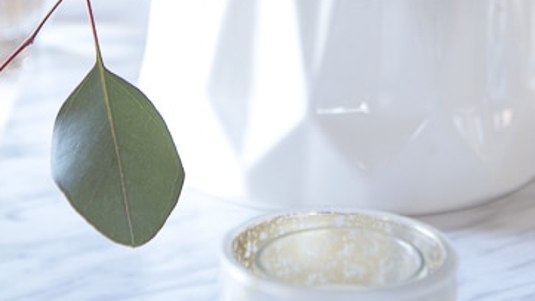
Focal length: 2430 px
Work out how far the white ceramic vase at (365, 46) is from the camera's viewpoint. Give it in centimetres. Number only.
93.3

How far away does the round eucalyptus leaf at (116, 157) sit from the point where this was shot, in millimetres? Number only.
807

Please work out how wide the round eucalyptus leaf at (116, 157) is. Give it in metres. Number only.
0.042

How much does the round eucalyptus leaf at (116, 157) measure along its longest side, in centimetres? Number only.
6.0

